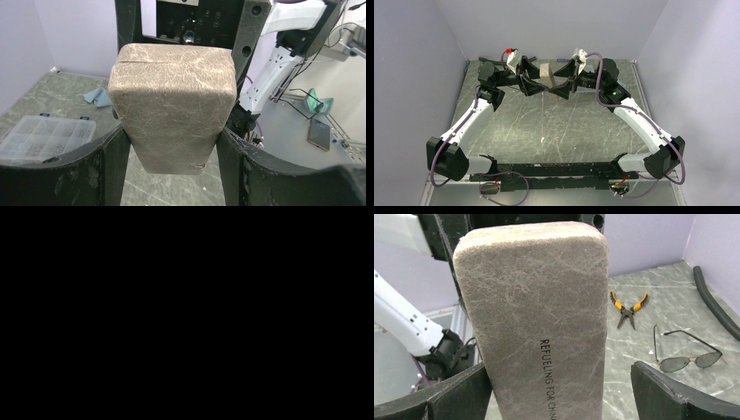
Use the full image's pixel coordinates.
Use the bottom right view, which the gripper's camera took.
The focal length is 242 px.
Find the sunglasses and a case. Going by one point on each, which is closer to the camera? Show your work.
Sunglasses: pixel (688, 358), depth ≈ 57.4 cm
Case: pixel (538, 337), depth ≈ 11.9 cm
Comparison: 11.9 < 57.4
Closer: case
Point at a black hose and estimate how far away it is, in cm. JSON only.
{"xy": [736, 326], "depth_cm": 60.3}
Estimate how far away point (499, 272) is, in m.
0.10
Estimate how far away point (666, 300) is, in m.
0.71
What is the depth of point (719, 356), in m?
0.57
